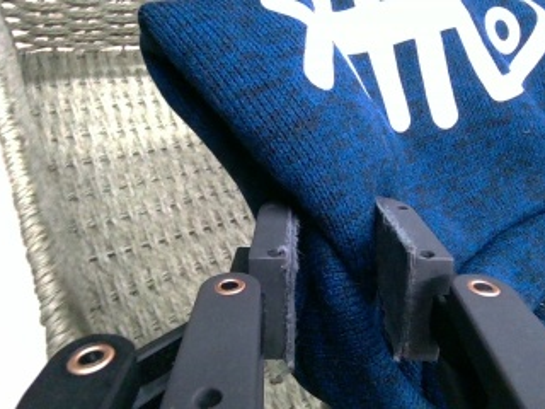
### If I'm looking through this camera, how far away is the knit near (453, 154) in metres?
0.142 meters

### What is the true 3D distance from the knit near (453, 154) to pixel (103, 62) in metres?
0.305 meters

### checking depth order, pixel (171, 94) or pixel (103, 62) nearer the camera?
Pixel (171, 94)

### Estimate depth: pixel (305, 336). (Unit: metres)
0.102 meters

